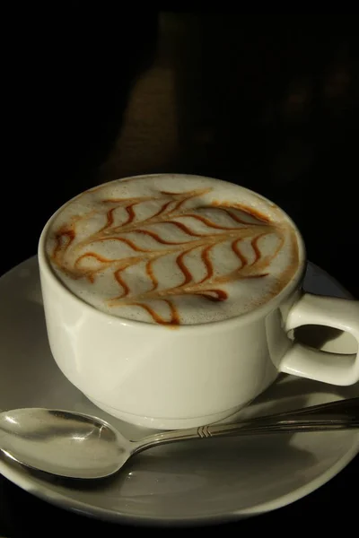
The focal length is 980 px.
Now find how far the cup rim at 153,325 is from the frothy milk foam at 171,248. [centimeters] Straight line: 4.1 centimeters.
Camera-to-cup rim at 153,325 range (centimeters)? Depth: 30.0 centimeters.
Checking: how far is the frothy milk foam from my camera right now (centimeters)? I'd say 33.3 centimeters.
